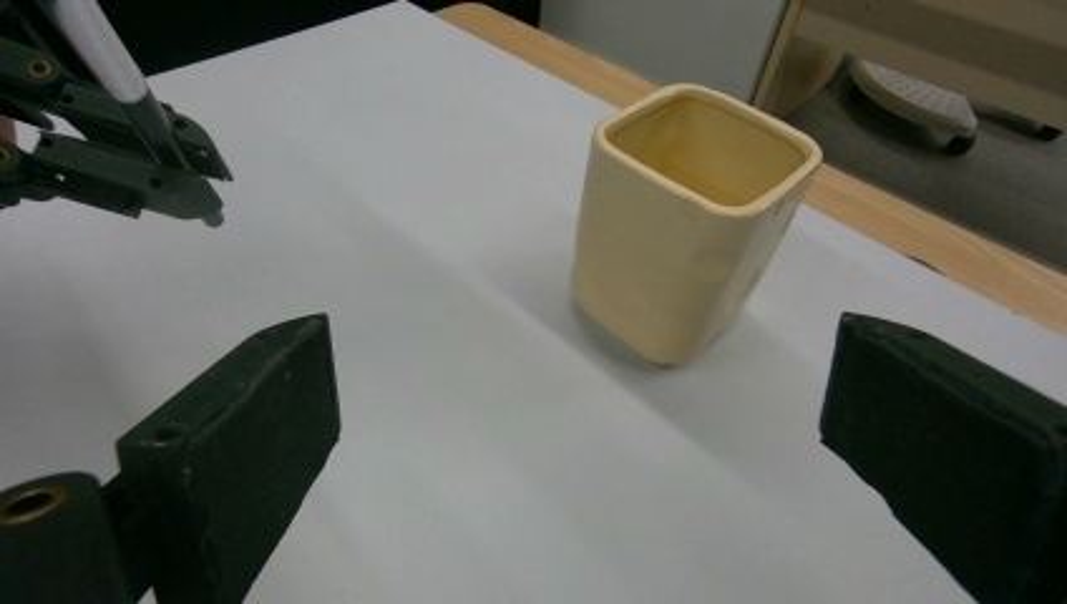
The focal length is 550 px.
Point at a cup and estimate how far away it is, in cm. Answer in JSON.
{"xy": [700, 167], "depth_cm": 28.8}
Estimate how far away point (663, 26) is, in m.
1.50
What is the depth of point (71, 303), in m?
0.30
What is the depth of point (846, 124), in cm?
165.2
